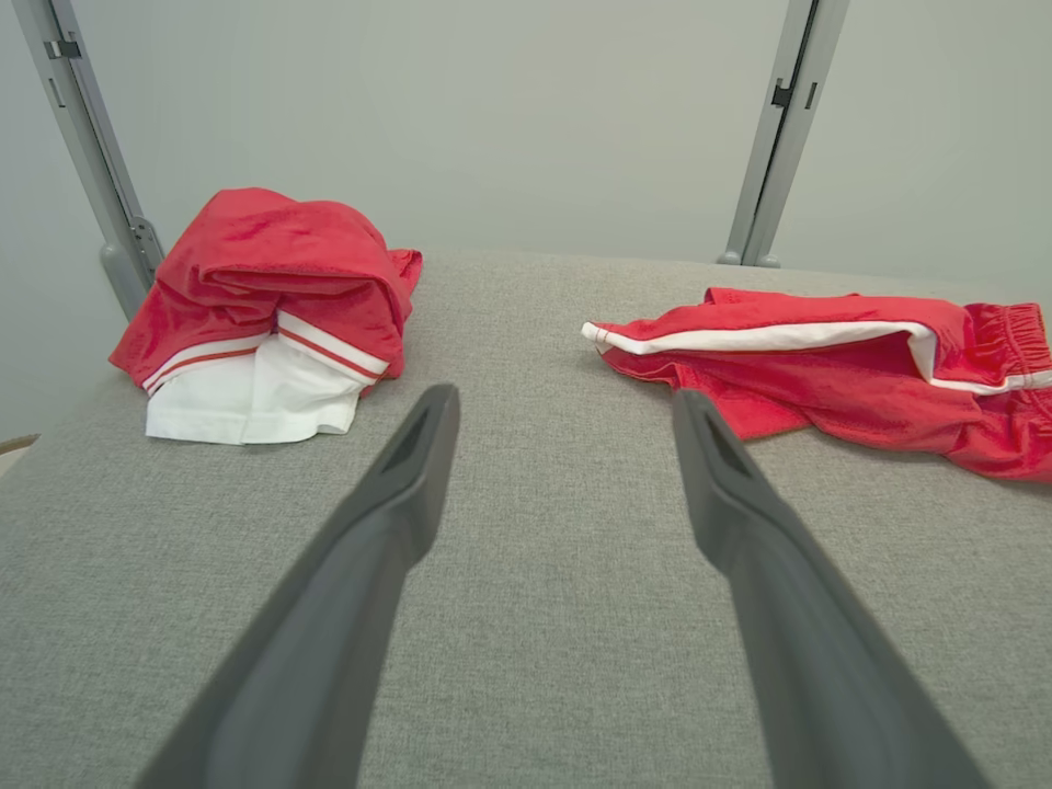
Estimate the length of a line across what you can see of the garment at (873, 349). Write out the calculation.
Real size ≈ 8.4 cm
Opposite edges: (863, 444), (879, 297)
Size in pixels = √((879 − 863)² + (444 − 297)²) = 148 px
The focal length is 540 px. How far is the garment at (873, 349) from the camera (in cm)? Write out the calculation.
Depth = focal length × real size / size in pixels = 540 × 8.4 / 148 = 30.6 cm
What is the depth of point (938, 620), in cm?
24.2
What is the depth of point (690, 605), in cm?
24.2
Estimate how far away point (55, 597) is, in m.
0.23
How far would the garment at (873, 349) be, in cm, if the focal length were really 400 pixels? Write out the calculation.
Depth = focal length × real size / size in pixels = 400 × 8.4 / 148 = 22.7 cm
